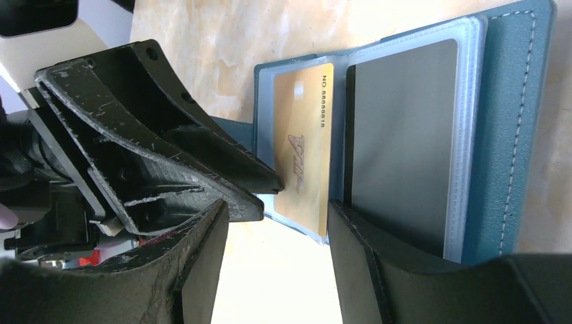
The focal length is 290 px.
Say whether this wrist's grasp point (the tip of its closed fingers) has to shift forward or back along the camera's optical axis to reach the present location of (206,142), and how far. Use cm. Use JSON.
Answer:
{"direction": "forward", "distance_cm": 2.8}

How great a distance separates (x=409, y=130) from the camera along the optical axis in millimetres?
106

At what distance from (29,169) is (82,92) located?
10.8 cm

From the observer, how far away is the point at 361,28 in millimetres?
142

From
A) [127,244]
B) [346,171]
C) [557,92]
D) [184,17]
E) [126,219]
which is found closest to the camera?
[557,92]

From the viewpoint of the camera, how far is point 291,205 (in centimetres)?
17.1

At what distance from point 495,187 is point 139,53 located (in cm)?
18.5

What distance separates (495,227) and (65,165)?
199 millimetres

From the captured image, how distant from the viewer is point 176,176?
157 millimetres

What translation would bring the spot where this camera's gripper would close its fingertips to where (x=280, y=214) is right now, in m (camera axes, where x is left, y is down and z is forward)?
(0.000, 0.011, 0.033)

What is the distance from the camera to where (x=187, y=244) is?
0.289ft

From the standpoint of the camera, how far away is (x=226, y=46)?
0.794ft

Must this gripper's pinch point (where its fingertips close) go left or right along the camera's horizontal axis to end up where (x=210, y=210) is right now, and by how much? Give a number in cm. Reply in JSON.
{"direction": "left", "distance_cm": 2.8}

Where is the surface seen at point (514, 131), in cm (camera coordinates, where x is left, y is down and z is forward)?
(-6.5, -0.9, 8.2)

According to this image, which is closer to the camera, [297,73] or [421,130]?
[421,130]

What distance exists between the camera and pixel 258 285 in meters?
0.222

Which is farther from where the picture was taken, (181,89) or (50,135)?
(181,89)

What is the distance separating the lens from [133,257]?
0.251 ft

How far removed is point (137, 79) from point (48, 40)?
0.044m

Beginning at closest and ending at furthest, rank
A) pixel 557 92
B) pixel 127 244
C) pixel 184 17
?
pixel 557 92 → pixel 184 17 → pixel 127 244

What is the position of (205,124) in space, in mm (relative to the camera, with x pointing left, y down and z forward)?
(49, -24, 178)

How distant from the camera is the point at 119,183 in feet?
0.526

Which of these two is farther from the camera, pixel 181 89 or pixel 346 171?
pixel 181 89

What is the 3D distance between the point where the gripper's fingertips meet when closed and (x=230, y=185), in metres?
0.027

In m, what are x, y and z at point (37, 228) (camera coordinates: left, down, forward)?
(0.283, 0.073, 0.328)

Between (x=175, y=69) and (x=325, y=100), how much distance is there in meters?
0.254

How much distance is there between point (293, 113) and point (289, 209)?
0.057 metres
